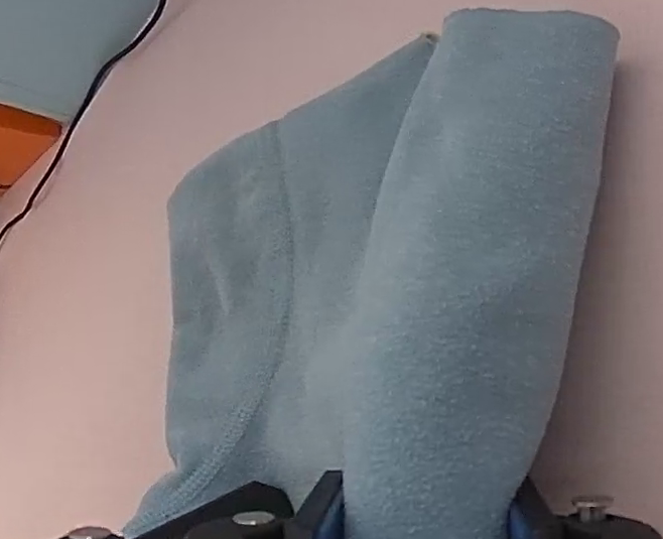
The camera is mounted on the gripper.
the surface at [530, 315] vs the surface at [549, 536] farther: surface at [530, 315]
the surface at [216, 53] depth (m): 0.357
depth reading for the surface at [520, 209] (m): 0.135
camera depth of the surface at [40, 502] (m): 0.441
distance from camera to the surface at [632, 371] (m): 0.146
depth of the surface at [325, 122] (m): 0.207
